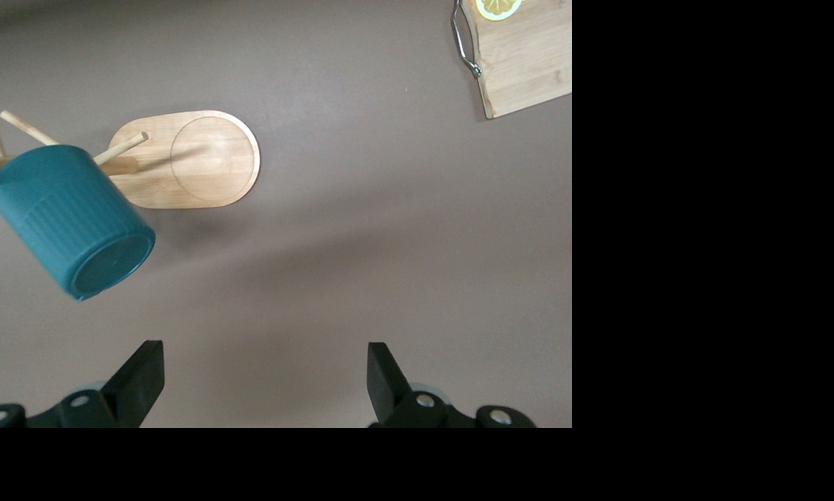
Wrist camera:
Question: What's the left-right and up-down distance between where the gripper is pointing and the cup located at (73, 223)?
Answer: The move is 14.0 centimetres to the left and 5.1 centimetres up.

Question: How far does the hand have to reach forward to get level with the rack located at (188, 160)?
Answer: Something like 33.6 centimetres.

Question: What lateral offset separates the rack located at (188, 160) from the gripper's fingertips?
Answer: About 13.3 centimetres to the left, I think.

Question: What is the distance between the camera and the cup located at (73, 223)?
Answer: 24.1 centimetres.

